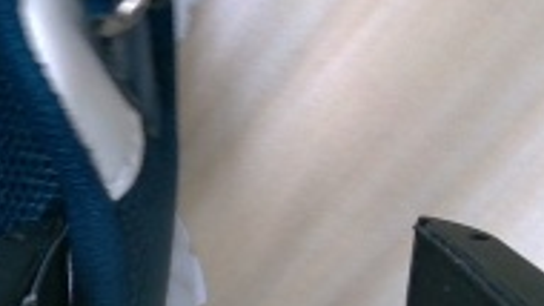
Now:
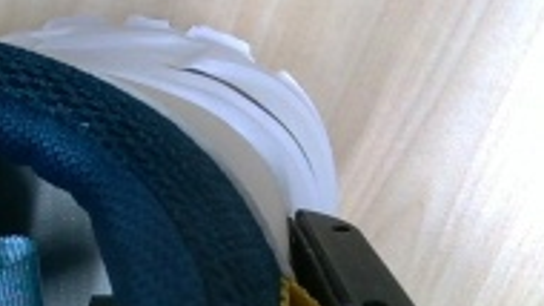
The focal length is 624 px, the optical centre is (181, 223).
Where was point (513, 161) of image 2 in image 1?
out of view
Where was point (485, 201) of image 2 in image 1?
out of view
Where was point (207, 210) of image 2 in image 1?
moved
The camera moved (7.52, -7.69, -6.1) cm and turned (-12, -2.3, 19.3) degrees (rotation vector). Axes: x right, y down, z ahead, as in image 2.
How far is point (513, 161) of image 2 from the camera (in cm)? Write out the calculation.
Match in image 1: out of view, so can't triangulate
Estimated depth ~ 19.3 cm
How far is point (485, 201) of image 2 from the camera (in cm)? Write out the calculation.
Match in image 1: out of view, so can't triangulate
Estimated depth ~ 19.8 cm
